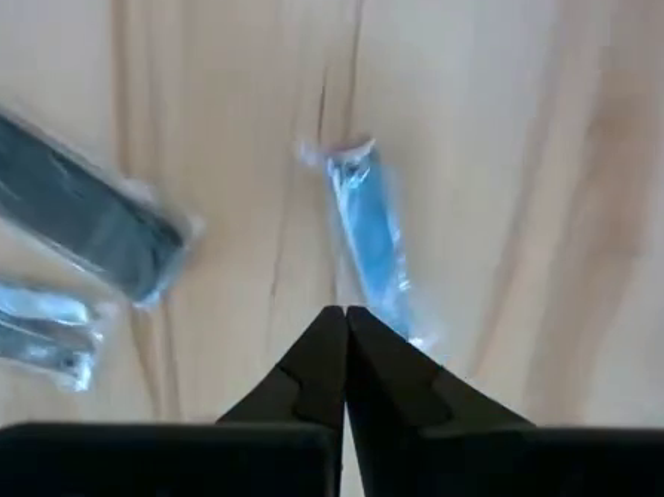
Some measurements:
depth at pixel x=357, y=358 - 9 centimetres
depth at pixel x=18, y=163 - 14 centimetres
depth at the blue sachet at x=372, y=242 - 16 centimetres
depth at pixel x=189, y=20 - 14 centimetres
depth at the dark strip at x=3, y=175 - 14 centimetres
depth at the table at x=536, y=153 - 16 centimetres
